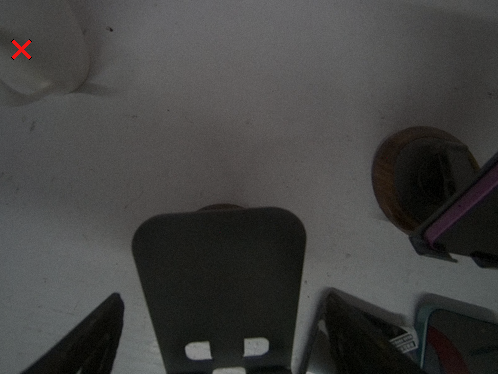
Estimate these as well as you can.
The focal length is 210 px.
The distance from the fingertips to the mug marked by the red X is 179 millimeters.
